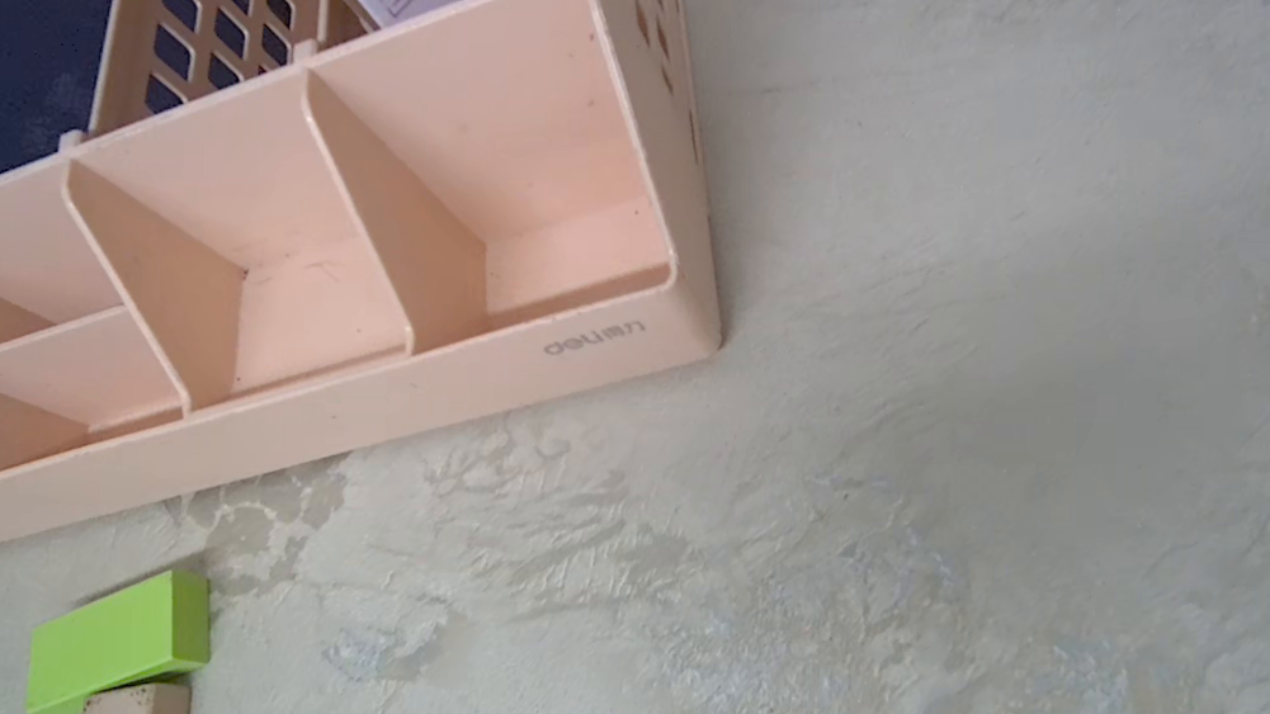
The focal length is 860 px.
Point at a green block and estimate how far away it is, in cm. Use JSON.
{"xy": [137, 636], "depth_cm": 28.6}
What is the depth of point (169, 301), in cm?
26.6
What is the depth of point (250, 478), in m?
0.314
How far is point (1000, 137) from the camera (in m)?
0.271
